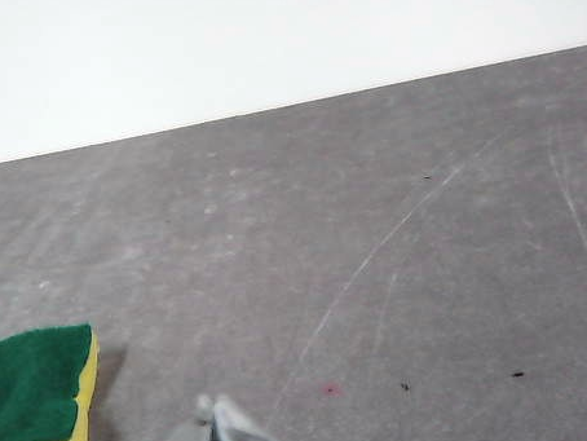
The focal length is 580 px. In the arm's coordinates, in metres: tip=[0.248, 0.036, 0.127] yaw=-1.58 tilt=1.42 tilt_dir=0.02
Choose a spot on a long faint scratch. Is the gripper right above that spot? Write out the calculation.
Long faint scratch: at (427, 198)
Spot straight below the gripper: below the image
Offset right in the image ≈ 0.151 m
Offset up in the image ≈ 0.332 m
Image right, in the arm's axes = (cos(yaw), sin(yaw)) = (cos(-1.58), sin(-1.58)) = (-0.009, -1.000)
Image up, in the arm's axes = (-sin(yaw), cos(yaw)) = (1.000, -0.009)
Move = offset right × image right + offset up × image up = 0.151 × (-0.009, -1.000) + 0.332 × (1.000, -0.009) = (0.331, -0.154) m
New position = tip + move = (0.248, 0.036) + (0.331, -0.154) = (0.579, -0.118) m
Distance to move = √(0.331² + (-0.154)²) = 0.365 m
Lined up (within 0.02 m)? 0.365 ≥ 0.02, so no
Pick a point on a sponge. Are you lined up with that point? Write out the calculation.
Sponge: at (36, 375)
Spot straight below the gripper: below the image
Offset right in the image ≈ -0.115 m
Offset up in the image ≈ 0.156 m
Image right, in the arm's axes = (cos(yaw), sin(yaw)) = (cos(-1.58), sin(-1.58)) = (-0.009, -1.000)
Image up, in the arm's axes = (-sin(yaw), cos(yaw)) = (1.000, -0.009)
Move = offset right × image right + offset up × image up = -0.115 × (-0.009, -1.000) + 0.156 × (1.000, -0.009) = (0.157, 0.114) m
New position = tip + move = (0.248, 0.036) + (0.157, 0.114) = (0.405, 0.150) m
Distance to move = √(0.157² + 0.114²) = 0.194 m
Lined up (within 0.02 m)? 0.194 ≥ 0.02, so no
